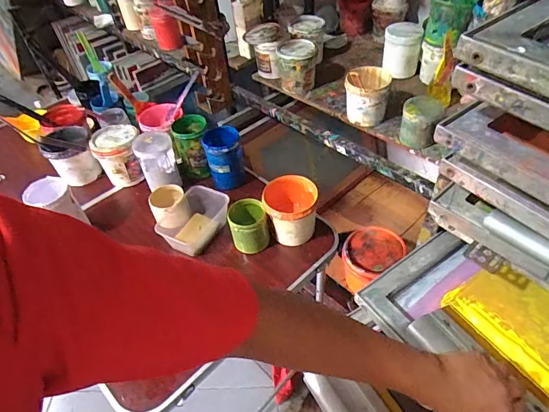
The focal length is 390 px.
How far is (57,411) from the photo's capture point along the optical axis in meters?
1.281

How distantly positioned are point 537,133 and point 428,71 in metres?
0.813

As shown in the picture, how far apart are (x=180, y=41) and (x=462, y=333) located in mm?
1277

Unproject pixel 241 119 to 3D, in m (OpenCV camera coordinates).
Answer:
(-0.114, -0.303, 1.380)

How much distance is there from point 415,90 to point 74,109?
1.055 meters

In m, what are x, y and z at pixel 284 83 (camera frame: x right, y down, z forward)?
(0.032, -0.387, 1.245)

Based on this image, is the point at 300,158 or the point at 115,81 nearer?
the point at 115,81

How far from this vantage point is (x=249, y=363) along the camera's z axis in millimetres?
1425

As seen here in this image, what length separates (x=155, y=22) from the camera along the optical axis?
1456 mm

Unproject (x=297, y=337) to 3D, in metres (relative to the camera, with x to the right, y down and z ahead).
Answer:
(0.024, 0.133, 0.398)

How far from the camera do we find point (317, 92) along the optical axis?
124.3cm

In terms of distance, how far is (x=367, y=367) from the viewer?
415 mm

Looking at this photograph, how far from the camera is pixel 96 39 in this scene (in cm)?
187.8

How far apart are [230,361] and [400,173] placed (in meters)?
0.905

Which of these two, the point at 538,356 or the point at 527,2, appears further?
the point at 538,356

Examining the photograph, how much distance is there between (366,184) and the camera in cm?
183.0

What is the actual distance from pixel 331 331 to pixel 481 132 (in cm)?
28.5

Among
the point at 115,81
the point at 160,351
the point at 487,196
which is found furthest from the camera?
the point at 115,81

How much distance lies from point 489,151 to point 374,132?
0.684 m

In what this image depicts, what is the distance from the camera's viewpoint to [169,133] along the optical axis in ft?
3.532

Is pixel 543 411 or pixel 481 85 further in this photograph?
pixel 543 411

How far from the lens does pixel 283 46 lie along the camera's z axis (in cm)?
120.2

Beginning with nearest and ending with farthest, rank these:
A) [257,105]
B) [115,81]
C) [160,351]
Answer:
[160,351] → [115,81] → [257,105]
